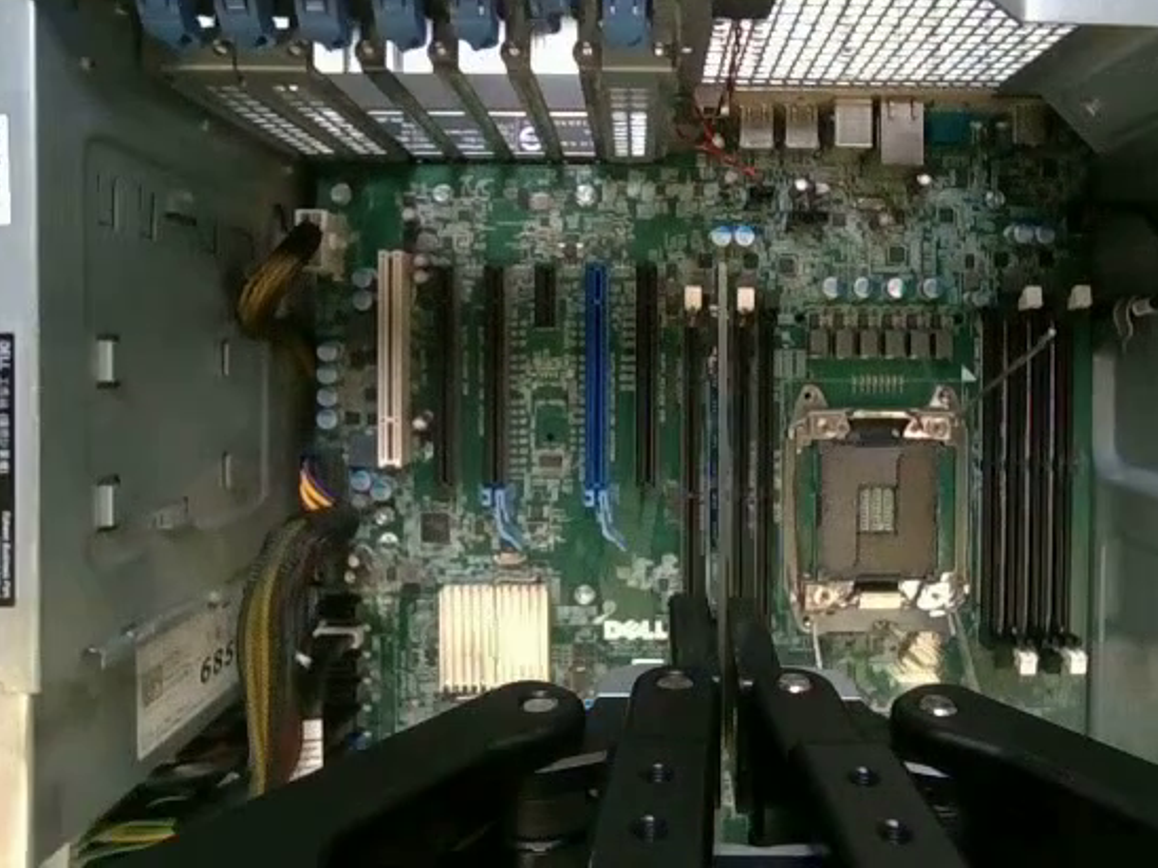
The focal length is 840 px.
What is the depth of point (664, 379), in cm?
34.3
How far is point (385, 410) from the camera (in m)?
0.326
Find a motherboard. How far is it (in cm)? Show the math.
Pixel: (613, 391)
Endpoints: (316, 430), (1087, 414)
Size in the image = √((1087 - 316)² + (430 - 414)²) = 771 px
Actual size ≈ 32.0 cm
Distance = focal length · actual size / size in the image = 840 · 32.0 / 771 = 34.9 cm
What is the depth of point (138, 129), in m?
0.232
